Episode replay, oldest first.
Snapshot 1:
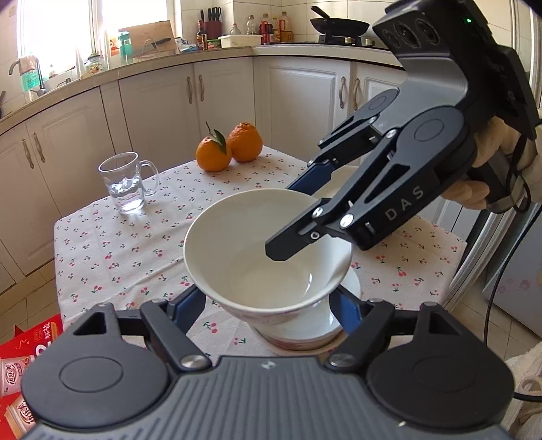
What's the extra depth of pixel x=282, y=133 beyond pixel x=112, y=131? 0.429 meters
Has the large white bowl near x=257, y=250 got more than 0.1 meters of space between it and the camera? Yes
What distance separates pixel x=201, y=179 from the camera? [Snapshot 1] 0.515 meters
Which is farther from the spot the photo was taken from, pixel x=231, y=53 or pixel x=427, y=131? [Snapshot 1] Pixel x=231, y=53
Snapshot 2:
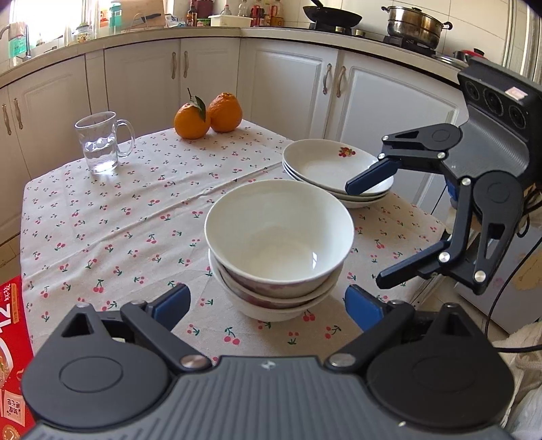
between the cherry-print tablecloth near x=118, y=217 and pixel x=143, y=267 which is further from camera The cherry-print tablecloth near x=118, y=217
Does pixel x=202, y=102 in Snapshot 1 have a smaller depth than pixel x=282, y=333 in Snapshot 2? No
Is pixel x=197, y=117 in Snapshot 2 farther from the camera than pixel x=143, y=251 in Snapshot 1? Yes
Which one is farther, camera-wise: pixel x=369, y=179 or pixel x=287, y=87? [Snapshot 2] Pixel x=287, y=87
